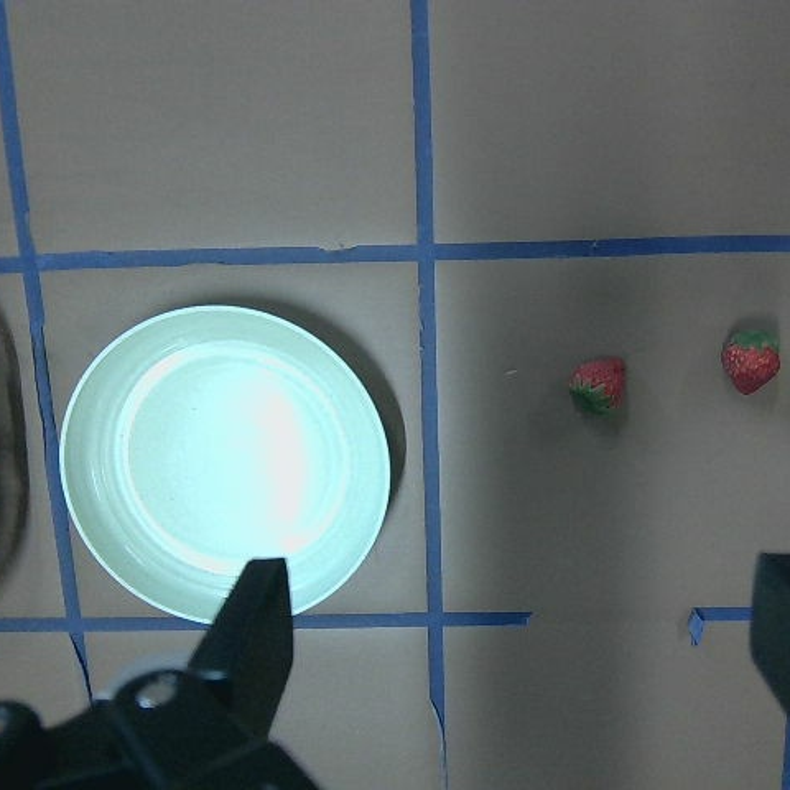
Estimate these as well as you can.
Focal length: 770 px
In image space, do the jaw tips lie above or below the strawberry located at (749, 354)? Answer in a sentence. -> In the photo, the jaw tips are below the strawberry located at (749, 354).
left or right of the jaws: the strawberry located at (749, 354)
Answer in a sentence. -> To center on the strawberry located at (749, 354), the arm must translate right.
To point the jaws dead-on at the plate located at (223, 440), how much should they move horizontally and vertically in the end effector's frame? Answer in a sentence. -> The in-plane displacement from the gripper axis to the plate located at (223, 440) amounts to 0.167 m to the left and 0.056 m down.
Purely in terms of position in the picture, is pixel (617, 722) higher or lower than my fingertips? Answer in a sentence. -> Pixel (617, 722) is lower in the picture.
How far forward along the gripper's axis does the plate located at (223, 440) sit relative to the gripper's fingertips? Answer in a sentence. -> The fingertips would come level with the plate located at (223, 440) after a forward move of 0.305 m.
